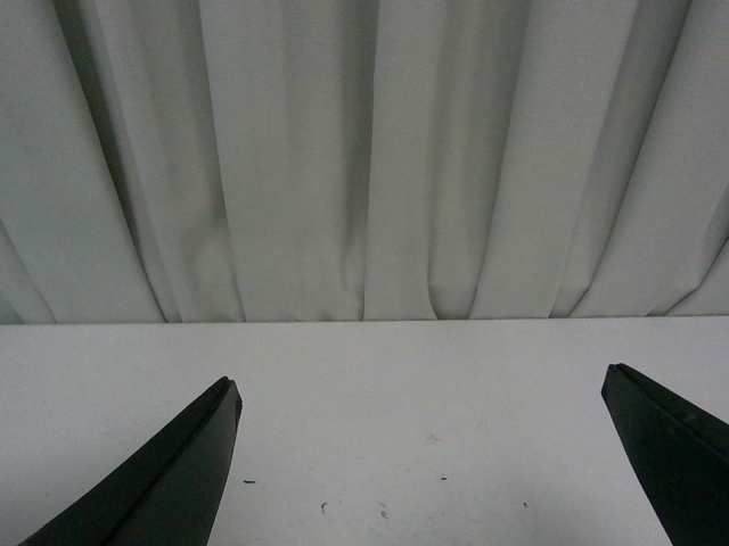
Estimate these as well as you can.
I need the actual distance from point x=154, y=185 to point x=416, y=287, not the on-screen one.

About 0.286 m, straight-line.

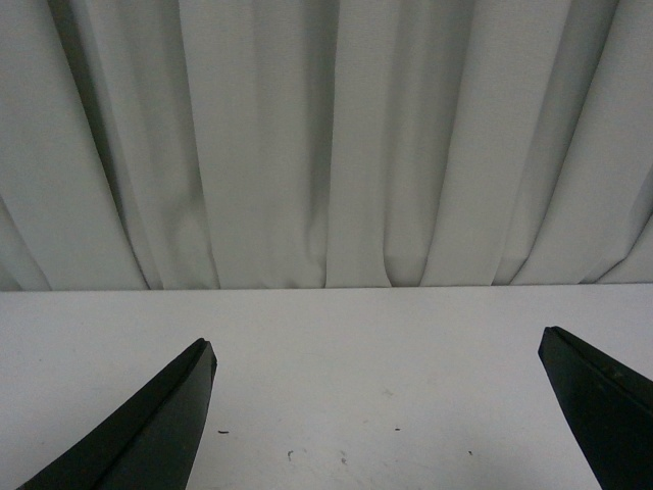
I need the actual distance from point x=128, y=405 to point x=42, y=423, not the on-screen one.

About 0.398 m, straight-line.

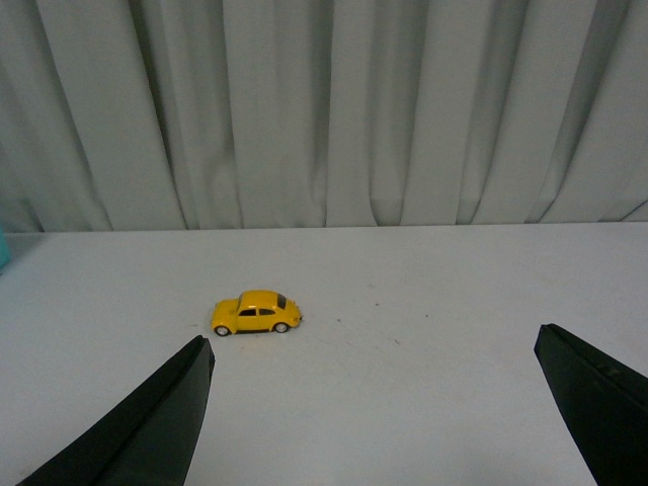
I need the actual distance from point x=311, y=55 to point x=148, y=432, not the on-screen one.

About 0.537 m, straight-line.

